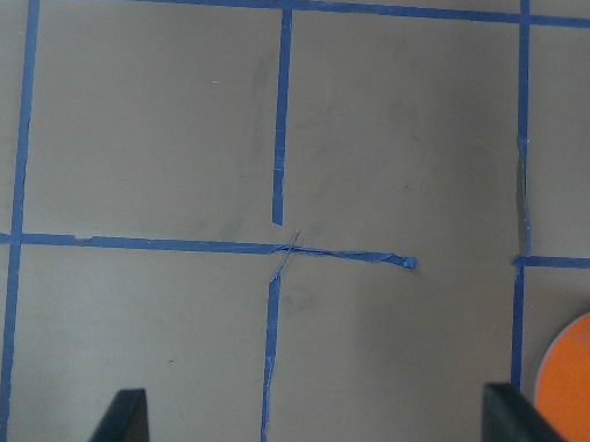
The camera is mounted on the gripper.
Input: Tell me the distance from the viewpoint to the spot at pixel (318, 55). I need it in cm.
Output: Approximately 52.1 cm
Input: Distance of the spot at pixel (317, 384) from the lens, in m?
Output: Approximately 0.518 m
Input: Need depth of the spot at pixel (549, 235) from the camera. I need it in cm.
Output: Approximately 53.9 cm
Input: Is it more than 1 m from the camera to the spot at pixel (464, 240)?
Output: Nope
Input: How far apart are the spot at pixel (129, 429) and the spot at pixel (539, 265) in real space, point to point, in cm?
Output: Approximately 49.5 cm
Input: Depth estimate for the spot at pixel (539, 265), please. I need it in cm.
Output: Approximately 53.8 cm
